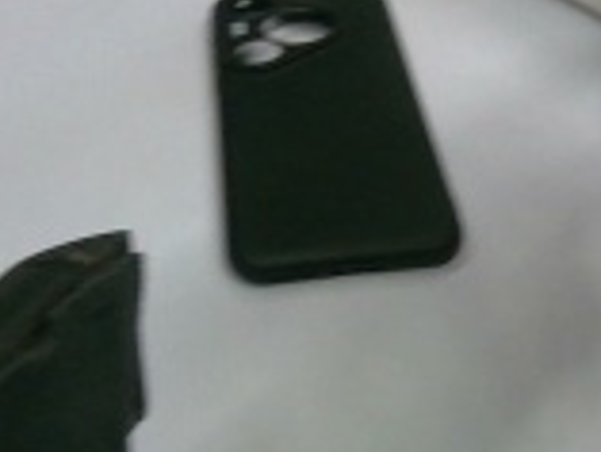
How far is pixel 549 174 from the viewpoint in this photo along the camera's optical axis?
0.299 m

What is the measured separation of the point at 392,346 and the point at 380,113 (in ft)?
0.332

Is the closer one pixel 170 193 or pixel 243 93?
pixel 170 193

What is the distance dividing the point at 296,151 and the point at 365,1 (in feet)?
0.338

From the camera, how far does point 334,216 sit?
0.900 ft

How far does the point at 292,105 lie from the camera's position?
0.316 m

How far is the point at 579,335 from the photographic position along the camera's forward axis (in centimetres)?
24.8

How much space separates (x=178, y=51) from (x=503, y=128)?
14.0cm

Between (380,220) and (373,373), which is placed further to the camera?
(380,220)

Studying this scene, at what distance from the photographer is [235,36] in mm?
349

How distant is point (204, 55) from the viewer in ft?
1.177

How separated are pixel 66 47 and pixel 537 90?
197mm

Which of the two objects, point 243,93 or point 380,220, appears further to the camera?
point 243,93

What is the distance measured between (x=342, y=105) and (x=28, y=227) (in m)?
0.118

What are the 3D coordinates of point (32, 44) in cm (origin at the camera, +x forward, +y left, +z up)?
(36.8, 11.0, 7.6)

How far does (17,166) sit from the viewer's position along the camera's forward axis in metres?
0.313

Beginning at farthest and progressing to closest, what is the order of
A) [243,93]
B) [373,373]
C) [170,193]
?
[243,93]
[170,193]
[373,373]

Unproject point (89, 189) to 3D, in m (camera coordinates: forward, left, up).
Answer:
(0.303, 0.072, 0.012)

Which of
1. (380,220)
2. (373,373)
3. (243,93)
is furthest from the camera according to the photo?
(243,93)

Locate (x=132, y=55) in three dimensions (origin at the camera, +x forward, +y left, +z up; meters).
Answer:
(0.360, 0.068, 0.071)

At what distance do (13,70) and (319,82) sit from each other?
0.126 m

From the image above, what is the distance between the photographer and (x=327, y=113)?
1.027 feet

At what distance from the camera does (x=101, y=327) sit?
0.087 metres
